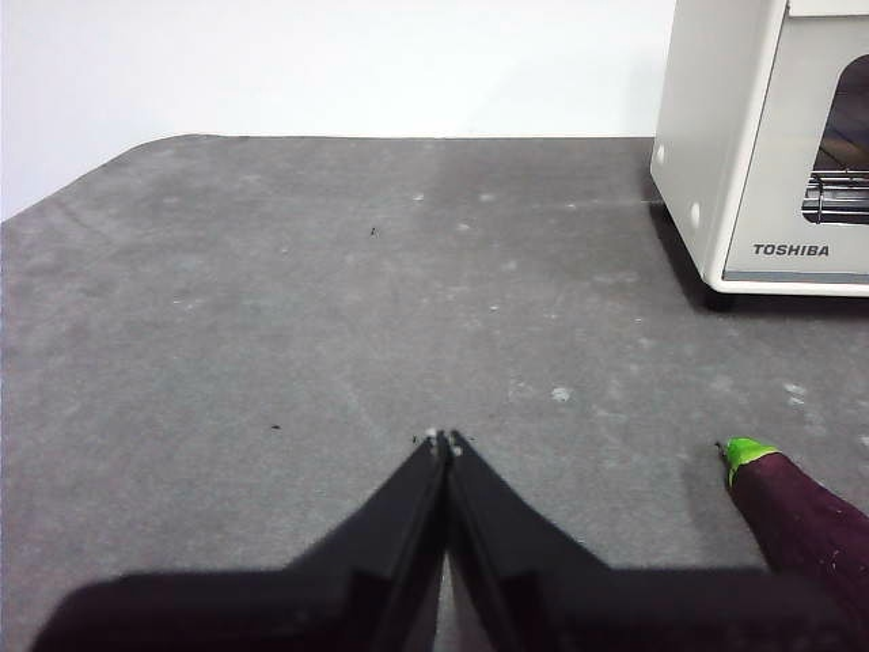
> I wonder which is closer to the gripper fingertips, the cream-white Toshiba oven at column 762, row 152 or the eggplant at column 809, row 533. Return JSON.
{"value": "eggplant"}
